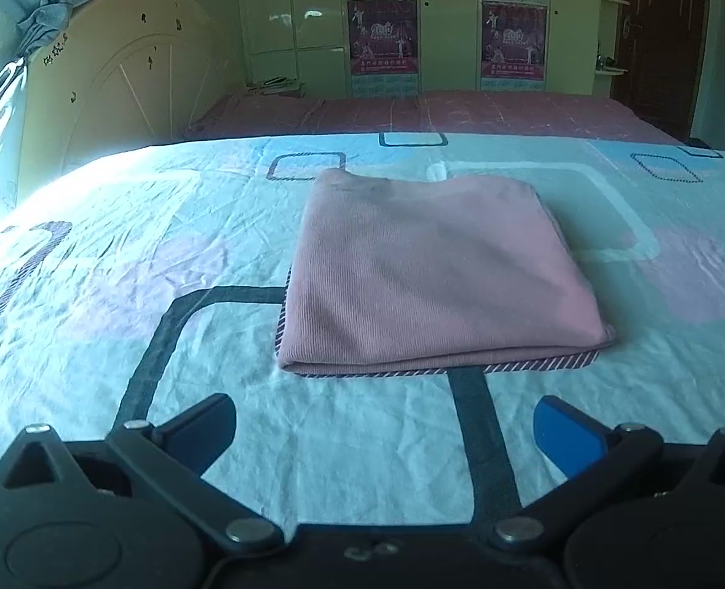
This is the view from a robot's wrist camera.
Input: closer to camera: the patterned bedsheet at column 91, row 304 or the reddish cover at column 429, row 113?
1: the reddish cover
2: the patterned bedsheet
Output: 2
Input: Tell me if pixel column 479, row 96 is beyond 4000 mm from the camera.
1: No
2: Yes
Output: 1
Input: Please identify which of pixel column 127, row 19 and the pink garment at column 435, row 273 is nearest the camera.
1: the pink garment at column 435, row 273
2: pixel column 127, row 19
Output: 1
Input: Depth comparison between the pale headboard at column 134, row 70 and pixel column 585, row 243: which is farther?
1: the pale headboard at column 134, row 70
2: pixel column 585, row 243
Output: 1
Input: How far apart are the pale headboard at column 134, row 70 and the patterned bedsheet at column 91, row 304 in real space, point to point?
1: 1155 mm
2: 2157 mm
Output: 1
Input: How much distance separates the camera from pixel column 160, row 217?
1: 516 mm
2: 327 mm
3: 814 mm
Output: 1
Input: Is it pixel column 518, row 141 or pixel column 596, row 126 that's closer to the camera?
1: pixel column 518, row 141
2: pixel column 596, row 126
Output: 1
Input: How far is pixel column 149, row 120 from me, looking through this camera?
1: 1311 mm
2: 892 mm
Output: 1
